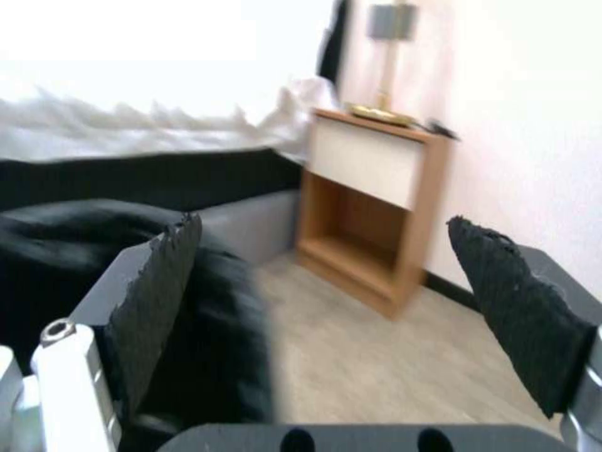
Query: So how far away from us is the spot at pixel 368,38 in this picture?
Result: ~1253 mm.
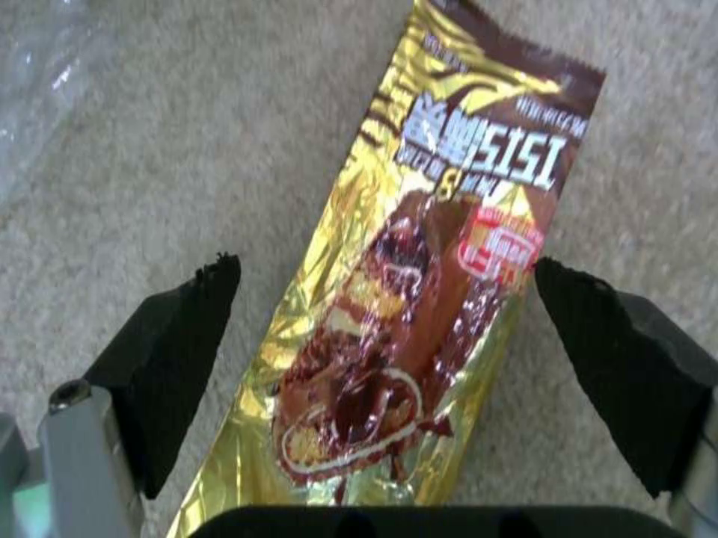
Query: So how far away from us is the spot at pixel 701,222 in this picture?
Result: ~126 mm.
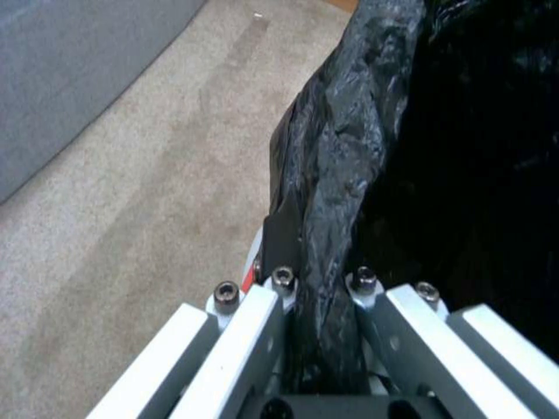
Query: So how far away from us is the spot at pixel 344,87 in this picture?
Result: ~111 mm.
